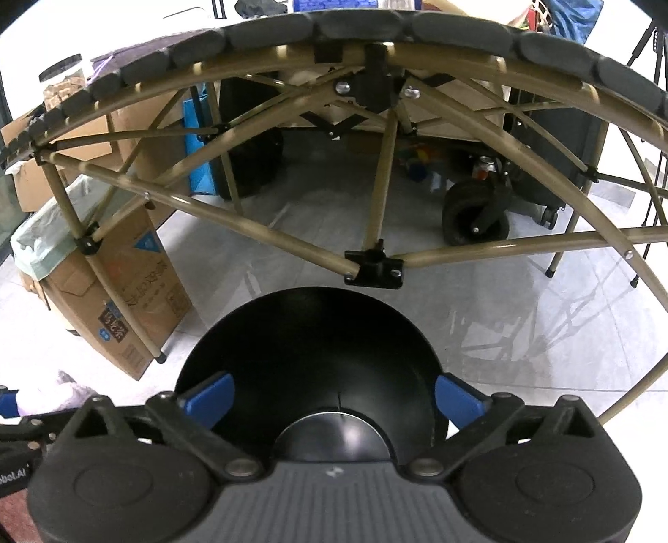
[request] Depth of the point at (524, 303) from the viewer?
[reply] ~61.5 cm.
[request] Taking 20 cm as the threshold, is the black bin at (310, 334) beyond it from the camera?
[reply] Yes.
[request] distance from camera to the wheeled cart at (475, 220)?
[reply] ~67.0 cm.
